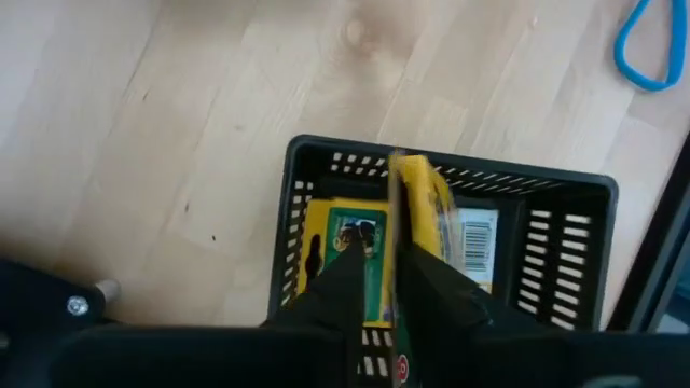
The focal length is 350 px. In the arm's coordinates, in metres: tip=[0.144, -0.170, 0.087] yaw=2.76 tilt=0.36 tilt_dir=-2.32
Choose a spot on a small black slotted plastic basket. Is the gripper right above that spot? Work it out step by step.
Small black slotted plastic basket: pixel (554, 204)
Going straight down, the gripper lands at: (346, 231)
Gap right in the image ≈ 0.112 m
Gap up in the image ≈ 0.015 m
Image right, in the arm's axes = (cos(yaw), sin(yaw)) = (cos(2.76), sin(2.76)) = (-0.928, 0.372)
Image up, in the arm's axes = (-sin(yaw), cos(yaw)) = (-0.372, -0.928)
Move = gap right * image right + gap up * image up = 0.112 * (-0.928, 0.372) + 0.015 * (-0.372, -0.928) = (-0.110, 0.028) m
Target = tip + move = (0.144, -0.170) + (-0.110, 0.028) = (0.034, -0.142) m
Distance to move = sqrt((-0.110)^2 + 0.028^2) = 0.114 m
Lined up (within 0.02 m)? 0.114 >= 0.02, so no
